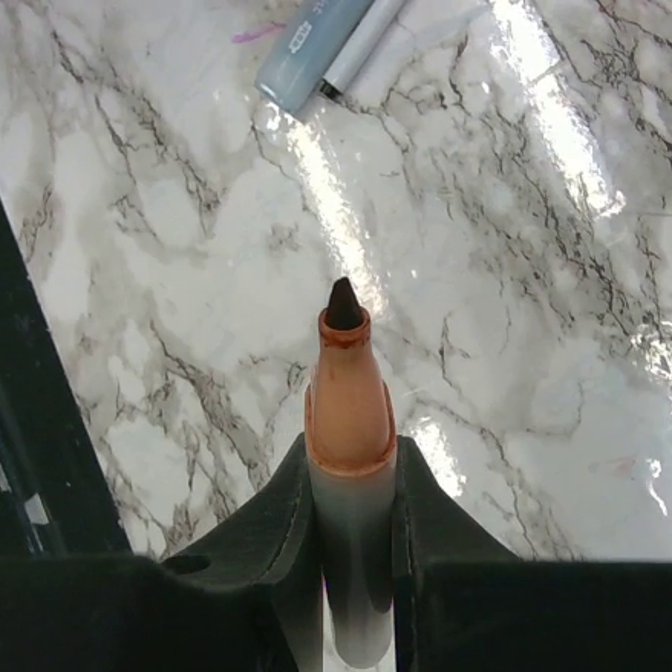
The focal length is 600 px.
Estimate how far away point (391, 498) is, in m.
0.106
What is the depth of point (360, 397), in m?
0.091
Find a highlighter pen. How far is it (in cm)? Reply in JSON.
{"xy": [300, 57], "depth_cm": 24.4}
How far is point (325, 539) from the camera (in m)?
0.105
